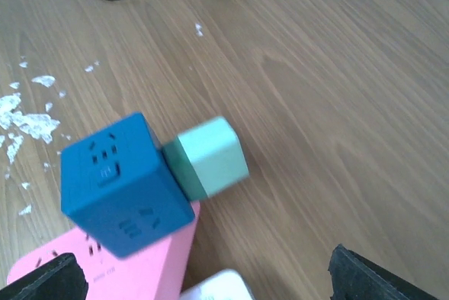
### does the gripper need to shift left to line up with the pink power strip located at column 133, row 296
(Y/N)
Y.

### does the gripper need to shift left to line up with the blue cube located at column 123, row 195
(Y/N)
Y.

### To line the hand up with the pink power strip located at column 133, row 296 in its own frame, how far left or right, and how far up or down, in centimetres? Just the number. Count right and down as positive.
[-4.4, 7.4]

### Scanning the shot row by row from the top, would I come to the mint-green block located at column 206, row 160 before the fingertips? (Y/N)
Y.

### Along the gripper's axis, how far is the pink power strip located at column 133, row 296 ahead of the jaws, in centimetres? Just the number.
5.1

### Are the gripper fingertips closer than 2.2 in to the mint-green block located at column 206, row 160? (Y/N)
N.

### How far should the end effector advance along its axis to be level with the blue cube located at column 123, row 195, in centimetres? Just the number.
6.4

